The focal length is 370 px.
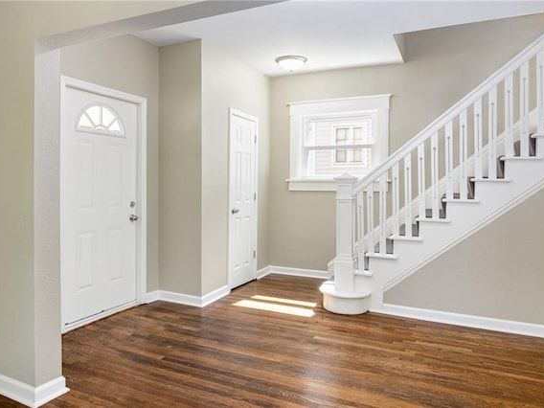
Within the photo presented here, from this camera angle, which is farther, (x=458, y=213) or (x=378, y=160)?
(x=378, y=160)

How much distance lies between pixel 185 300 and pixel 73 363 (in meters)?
1.37

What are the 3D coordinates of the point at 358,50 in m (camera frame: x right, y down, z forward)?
(0.94, -1.66, 3.99)

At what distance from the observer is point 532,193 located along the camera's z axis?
2.99m

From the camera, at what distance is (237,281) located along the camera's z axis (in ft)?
14.5

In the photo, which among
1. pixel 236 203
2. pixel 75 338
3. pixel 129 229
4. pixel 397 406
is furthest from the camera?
pixel 236 203

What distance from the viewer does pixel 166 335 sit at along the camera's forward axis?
3.02 m

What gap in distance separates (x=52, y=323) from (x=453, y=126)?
421 centimetres

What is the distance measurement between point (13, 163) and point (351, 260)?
2719 mm

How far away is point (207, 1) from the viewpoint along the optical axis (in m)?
1.60

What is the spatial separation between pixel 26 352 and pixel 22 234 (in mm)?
667

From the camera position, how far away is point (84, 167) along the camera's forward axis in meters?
3.24

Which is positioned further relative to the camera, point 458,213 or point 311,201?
point 311,201

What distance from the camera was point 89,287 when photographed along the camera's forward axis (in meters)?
3.33

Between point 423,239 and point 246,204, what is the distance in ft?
7.04

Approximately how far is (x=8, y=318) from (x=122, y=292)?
147 cm

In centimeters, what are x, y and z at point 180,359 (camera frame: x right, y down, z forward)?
(-63, 108, 259)

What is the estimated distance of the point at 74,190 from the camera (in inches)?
125

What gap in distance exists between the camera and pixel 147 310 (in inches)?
143

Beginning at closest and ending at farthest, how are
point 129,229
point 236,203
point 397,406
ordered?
point 397,406 → point 129,229 → point 236,203

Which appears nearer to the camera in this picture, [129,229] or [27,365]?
[27,365]

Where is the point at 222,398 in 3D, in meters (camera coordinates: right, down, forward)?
(-0.28, 1.10, 2.10)

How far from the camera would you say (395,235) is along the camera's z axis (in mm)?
3453
